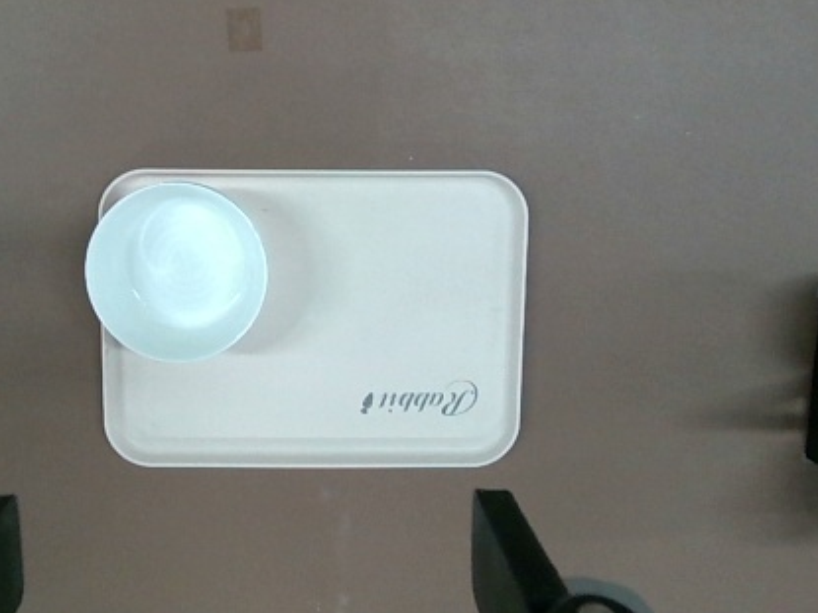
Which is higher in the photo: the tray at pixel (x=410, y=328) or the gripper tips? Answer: The tray at pixel (x=410, y=328)
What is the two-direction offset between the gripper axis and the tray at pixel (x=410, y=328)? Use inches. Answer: Right by 3.6 in, down by 2.1 in
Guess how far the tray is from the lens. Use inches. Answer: 22.1 in
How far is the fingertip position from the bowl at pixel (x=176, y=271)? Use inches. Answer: 15.2 in
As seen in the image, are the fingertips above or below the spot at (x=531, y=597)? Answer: Above
